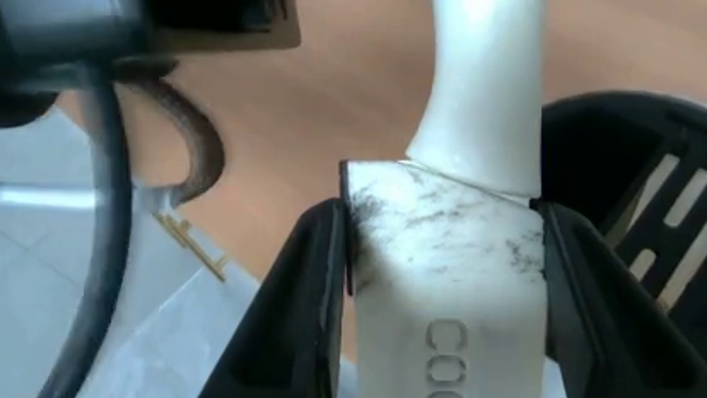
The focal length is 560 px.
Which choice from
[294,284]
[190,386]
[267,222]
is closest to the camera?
[294,284]

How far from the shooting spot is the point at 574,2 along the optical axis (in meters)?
0.621

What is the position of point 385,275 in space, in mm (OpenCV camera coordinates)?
(8, 19, 135)

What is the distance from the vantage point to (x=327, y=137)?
583 millimetres

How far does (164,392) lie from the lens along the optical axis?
1.369m

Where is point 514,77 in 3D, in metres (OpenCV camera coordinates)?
(0.041, -0.031, 0.140)

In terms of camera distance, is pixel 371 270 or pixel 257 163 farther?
pixel 257 163

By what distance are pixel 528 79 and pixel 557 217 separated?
0.038 m

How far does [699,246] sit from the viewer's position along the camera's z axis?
22.3 cm

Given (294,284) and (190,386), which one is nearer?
(294,284)

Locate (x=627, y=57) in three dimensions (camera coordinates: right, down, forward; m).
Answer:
(0.283, -0.146, 0.554)

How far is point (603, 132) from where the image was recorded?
0.266m

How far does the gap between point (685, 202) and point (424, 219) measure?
16.4 cm

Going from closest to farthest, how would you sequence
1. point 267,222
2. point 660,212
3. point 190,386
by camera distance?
point 660,212 → point 267,222 → point 190,386

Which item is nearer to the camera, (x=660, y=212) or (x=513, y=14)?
(x=513, y=14)

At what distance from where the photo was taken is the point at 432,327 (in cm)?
13.1

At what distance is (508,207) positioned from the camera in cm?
13.6

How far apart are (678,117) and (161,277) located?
1393 mm

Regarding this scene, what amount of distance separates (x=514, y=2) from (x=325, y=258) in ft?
0.259

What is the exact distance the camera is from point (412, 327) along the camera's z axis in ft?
0.433

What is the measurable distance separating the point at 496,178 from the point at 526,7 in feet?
0.141

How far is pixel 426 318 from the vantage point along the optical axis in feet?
0.430

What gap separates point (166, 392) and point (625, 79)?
4.106ft
